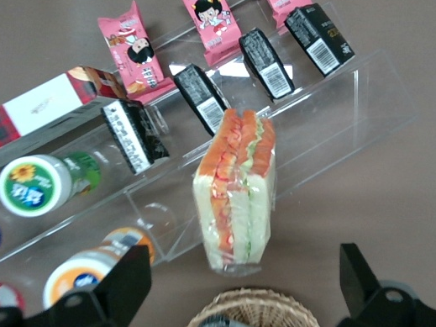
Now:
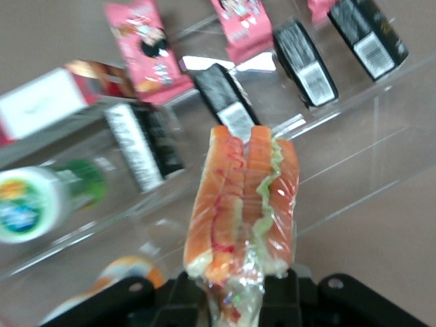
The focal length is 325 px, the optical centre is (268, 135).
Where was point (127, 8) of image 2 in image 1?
[116, 21]
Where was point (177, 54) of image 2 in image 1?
[161, 59]
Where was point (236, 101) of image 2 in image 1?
[211, 96]
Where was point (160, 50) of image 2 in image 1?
[146, 57]
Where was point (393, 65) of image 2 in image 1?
[338, 63]
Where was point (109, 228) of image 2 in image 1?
[104, 216]
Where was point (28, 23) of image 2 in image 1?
[26, 36]
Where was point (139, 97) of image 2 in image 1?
[129, 97]
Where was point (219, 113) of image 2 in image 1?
[196, 106]
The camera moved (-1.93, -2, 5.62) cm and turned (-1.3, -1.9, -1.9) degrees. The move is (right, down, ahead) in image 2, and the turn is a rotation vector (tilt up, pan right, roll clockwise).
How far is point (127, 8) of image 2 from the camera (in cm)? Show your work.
In image 1: (116, 21)
Lens distortion: small
Corrected for the turn = (116, 21) rotated by (1.3, 1.9, 1.9) degrees = (132, 10)
Shift in x = 132 - 127 = 5 px, too small to triangulate
Depth ~ 33.7 cm
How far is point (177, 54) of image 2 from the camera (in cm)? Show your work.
In image 1: (161, 59)
Lens distortion: small
Corrected for the turn = (161, 59) rotated by (1.3, 1.9, 1.9) degrees = (175, 49)
Shift in y = 49 - 54 = -5 px, too small to triangulate
Depth ~ 40.3 cm
